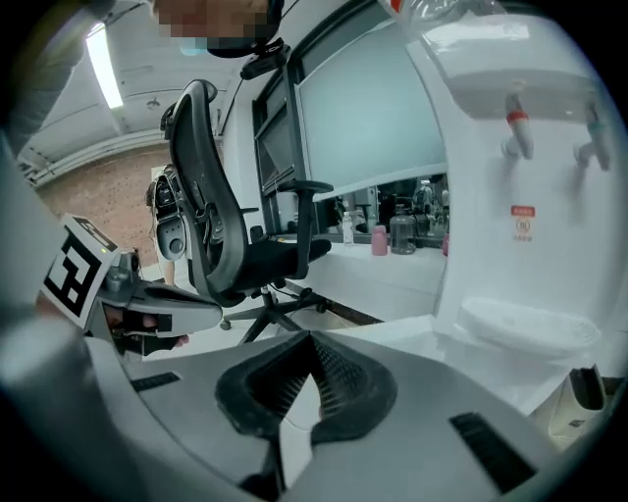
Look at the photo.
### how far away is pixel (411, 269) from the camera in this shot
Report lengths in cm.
47.3 cm

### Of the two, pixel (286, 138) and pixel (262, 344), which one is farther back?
Pixel (286, 138)

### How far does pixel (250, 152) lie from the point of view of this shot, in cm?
161.5 cm

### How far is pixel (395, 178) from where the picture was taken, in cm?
70.9 cm

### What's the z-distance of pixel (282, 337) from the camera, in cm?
9.3 cm

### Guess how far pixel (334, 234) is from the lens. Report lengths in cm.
120.2 cm

